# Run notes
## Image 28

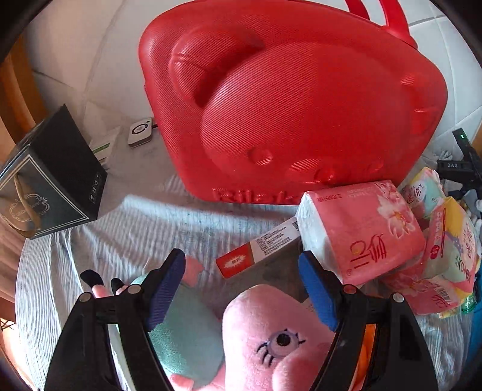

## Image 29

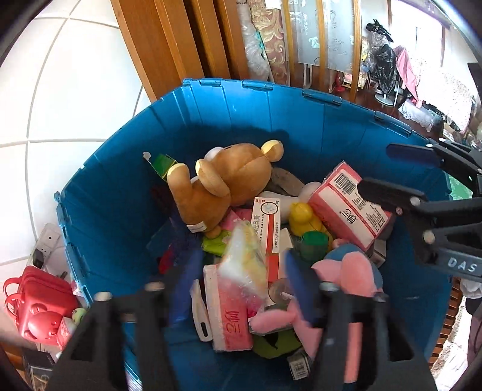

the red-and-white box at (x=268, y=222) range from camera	249 millimetres
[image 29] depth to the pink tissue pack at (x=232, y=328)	181 millimetres
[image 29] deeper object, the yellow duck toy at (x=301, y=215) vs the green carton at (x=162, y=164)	the green carton
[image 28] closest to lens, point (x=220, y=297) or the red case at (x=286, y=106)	the red case at (x=286, y=106)
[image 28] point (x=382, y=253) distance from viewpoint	103 millimetres
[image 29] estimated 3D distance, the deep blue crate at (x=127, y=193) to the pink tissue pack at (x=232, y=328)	360 millimetres
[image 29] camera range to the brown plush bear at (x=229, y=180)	268 millimetres
